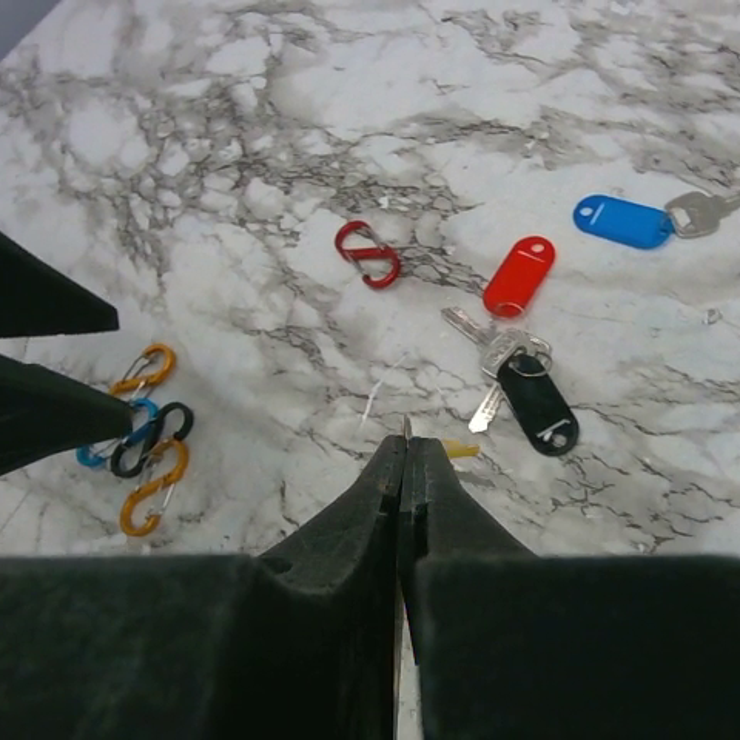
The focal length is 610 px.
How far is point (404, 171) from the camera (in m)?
0.349
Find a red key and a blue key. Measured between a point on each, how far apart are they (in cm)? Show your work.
Red key: pixel (518, 275), depth ≈ 29.4 cm
Blue key: pixel (623, 221), depth ≈ 29.1 cm
Offset across the image ≈ 5.6 cm
Depth offset = 29.4 - 29.1 = 0.3 cm
Distance = √(offset across the image² + depth offset²) = √(5.6² + 0.3²) = 5.6 cm
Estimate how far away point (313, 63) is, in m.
0.413
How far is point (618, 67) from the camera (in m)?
0.335
